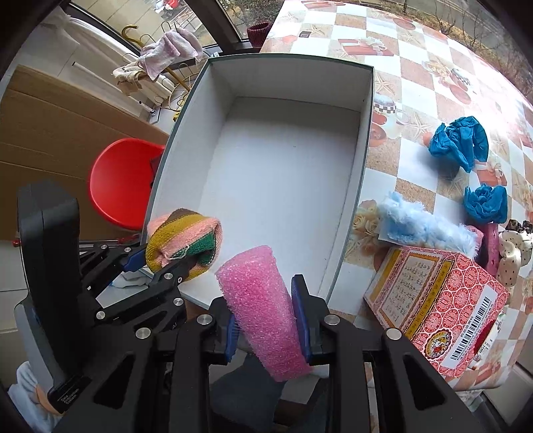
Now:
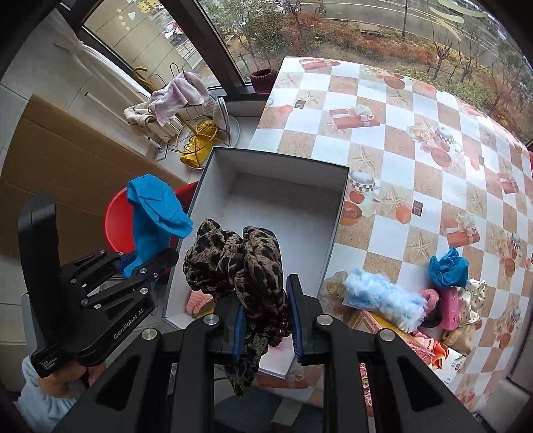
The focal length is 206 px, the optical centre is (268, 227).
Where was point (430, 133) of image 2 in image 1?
[446, 71]
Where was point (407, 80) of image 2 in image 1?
[416, 24]
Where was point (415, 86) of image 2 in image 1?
[425, 30]
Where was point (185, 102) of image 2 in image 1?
[177, 54]
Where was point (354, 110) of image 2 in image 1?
[365, 41]
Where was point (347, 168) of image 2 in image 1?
[371, 69]
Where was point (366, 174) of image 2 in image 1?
[386, 97]
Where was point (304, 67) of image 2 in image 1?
[307, 6]
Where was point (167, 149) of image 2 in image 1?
[159, 112]
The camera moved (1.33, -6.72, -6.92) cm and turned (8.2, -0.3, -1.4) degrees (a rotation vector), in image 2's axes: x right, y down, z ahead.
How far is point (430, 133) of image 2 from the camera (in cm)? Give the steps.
Same point in image 1: (446, 71)
Lens distortion: too large to triangulate
Depth ~ 29.3 cm
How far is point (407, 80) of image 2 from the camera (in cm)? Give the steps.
Same point in image 1: (416, 24)
Lens distortion: too large to triangulate
Depth ~ 30.8 cm
